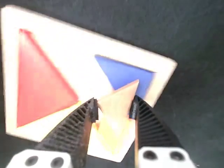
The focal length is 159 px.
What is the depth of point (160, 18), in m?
0.11
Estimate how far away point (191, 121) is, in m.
0.15
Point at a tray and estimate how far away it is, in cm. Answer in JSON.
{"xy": [70, 45], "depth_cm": 11.9}
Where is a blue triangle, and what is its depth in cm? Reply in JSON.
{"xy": [124, 71], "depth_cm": 12.3}
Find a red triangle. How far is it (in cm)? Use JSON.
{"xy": [38, 84], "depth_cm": 13.2}
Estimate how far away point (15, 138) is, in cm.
16.9
